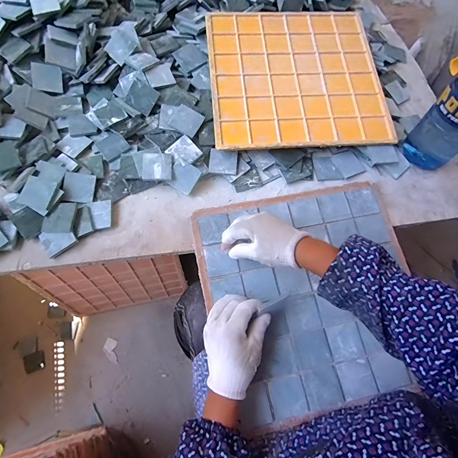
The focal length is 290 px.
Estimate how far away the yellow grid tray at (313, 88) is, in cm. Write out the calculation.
Edge pixels: (210, 82), (380, 83)
Actual span ≈ 33.0 cm
Span in the image = √((380 - 210)² + (83 - 82)²) = 170 px
Distance = focal length · actual span / span in the image = 290 · 33.0 / 170 = 56.3 cm
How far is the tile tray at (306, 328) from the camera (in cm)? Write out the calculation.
Edge pixels: (277, 194), (339, 406)
Actual span ≈ 34.9 cm
Span in the image = √((339 - 277)² + (406 - 194)²) = 221 px
Distance = focal length · actual span / span in the image = 290 · 34.9 / 221 = 45.8 cm
